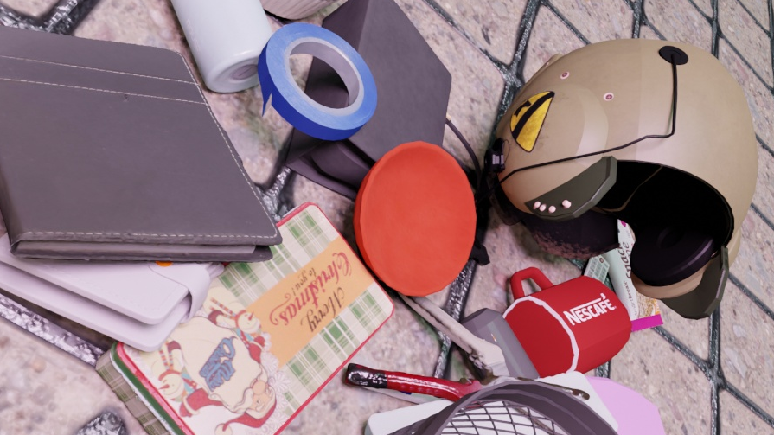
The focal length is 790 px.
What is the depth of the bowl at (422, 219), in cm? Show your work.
Edge pixels: (416, 140), (416, 296)
True size ≈ 12.5 cm
Size in pixels = 296 - 140 = 156 px
Distance from the camera = focal length * true size / size in pixels = 790 * 12.5 / 156 = 63.3 cm
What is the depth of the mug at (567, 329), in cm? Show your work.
Edge pixels: (504, 320), (631, 320)
True size ≈ 12.0 cm
Size in pixels = 631 - 504 = 127 px
Distance from the camera = focal length * true size / size in pixels = 790 * 12.0 / 127 = 74.6 cm
